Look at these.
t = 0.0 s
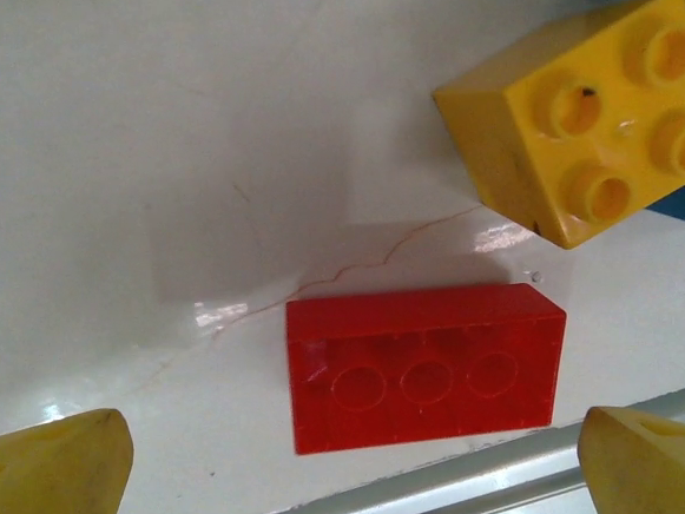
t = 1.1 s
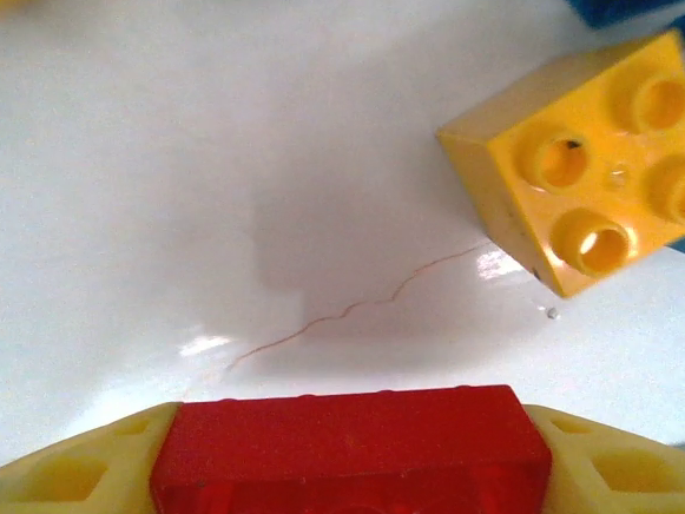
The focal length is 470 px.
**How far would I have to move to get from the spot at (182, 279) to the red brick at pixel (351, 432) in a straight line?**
6 cm.

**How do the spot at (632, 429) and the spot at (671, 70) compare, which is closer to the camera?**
The spot at (671, 70).

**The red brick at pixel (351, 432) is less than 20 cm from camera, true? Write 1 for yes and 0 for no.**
1

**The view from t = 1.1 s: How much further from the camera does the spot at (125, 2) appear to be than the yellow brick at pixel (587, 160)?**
3 cm.

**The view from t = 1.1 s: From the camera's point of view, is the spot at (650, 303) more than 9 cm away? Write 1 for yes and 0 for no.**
1

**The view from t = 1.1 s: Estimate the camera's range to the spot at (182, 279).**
12 cm.

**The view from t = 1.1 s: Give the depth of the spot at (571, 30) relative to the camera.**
10 cm.

